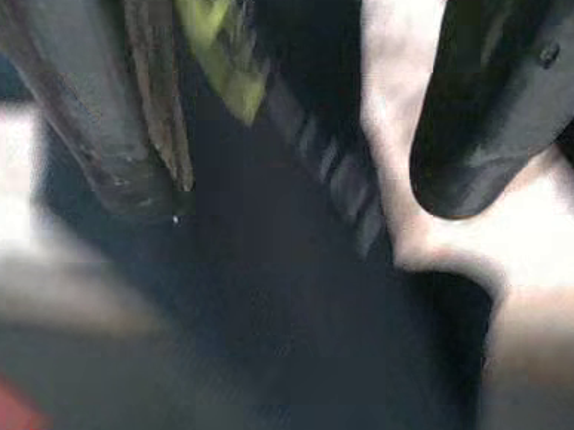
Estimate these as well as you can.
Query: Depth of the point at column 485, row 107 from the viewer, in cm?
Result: about 7.4 centimeters
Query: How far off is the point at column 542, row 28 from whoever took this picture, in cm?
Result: about 6.2 centimeters
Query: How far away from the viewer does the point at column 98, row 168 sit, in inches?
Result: about 3.1 inches
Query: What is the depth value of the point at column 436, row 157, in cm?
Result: about 9.3 centimeters
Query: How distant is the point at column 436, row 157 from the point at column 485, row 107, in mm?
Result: about 19 millimeters
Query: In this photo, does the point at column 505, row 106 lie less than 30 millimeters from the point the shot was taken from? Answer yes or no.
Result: no
